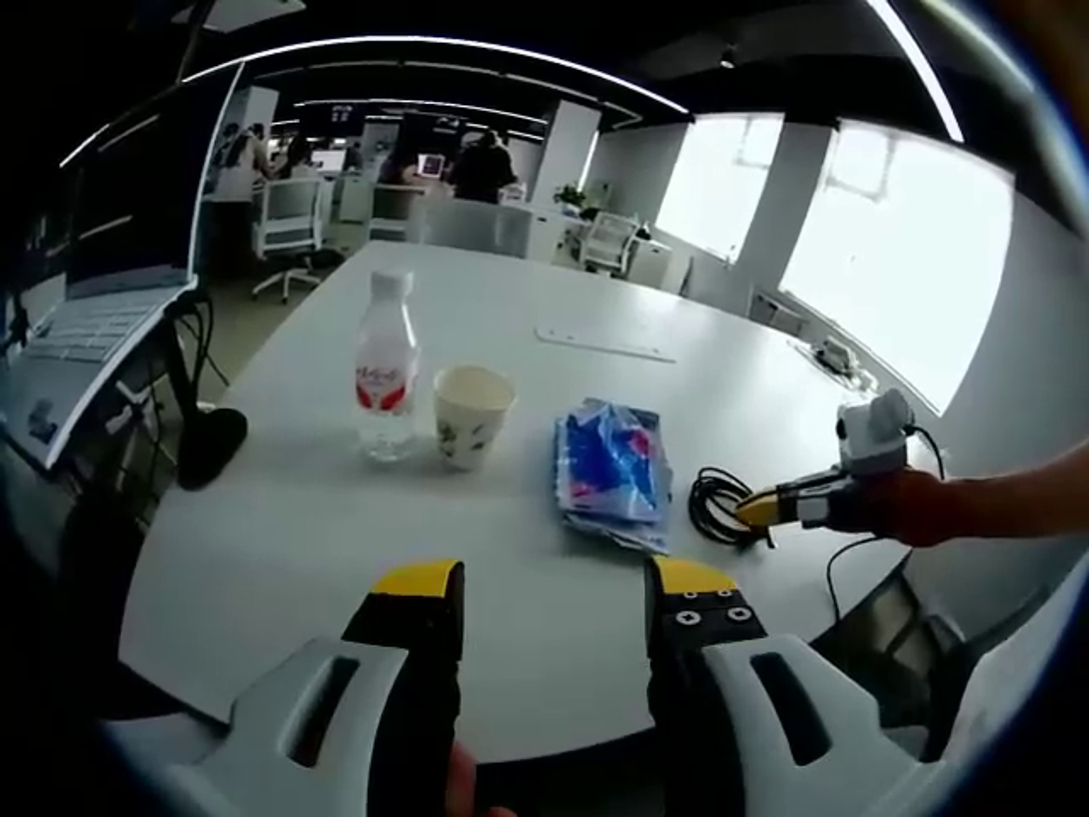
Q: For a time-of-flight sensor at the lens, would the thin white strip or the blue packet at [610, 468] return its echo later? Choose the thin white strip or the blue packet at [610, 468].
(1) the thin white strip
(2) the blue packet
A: (1)
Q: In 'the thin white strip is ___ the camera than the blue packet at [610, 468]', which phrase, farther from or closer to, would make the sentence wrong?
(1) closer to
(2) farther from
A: (1)
